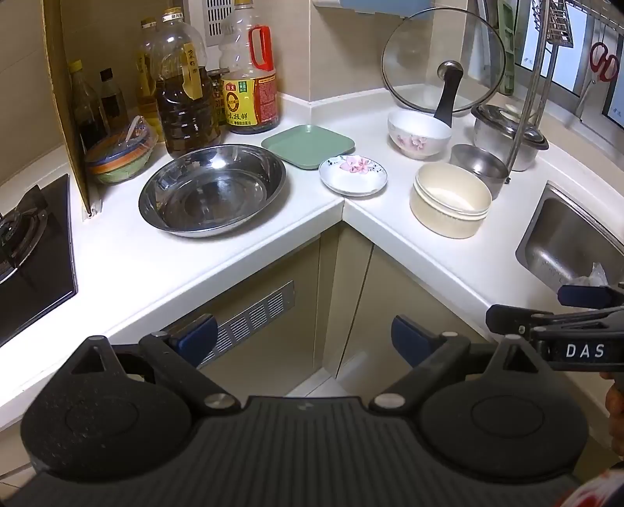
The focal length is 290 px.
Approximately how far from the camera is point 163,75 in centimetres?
37.9

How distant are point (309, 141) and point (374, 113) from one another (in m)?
0.247

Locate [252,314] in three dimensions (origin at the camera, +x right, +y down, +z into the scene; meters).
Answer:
(-0.083, 0.108, 0.452)

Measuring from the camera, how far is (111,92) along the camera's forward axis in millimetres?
479

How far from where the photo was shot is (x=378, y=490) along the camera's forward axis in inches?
1.36

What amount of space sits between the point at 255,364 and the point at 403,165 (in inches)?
19.10

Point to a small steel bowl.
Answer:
[479, 168]

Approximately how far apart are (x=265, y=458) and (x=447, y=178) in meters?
0.452

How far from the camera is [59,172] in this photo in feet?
1.652

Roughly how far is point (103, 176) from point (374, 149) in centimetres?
50.1

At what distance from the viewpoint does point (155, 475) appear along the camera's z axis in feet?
0.112

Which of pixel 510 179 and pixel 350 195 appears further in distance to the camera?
pixel 510 179

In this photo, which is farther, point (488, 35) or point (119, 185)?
point (488, 35)

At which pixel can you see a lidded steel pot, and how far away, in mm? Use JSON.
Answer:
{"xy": [506, 134], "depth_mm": 439}

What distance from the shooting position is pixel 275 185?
1.239 ft

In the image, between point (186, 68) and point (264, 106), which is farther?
point (264, 106)

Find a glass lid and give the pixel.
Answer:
(442, 62)

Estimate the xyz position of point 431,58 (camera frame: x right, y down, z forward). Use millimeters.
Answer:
(380, -566, 679)

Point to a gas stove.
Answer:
(27, 249)

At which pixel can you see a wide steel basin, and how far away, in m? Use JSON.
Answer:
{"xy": [213, 188], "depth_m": 0.413}

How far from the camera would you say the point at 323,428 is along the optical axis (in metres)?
0.050

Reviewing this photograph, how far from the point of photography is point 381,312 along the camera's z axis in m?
0.500

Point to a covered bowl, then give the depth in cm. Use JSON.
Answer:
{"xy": [119, 153], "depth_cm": 40.5}
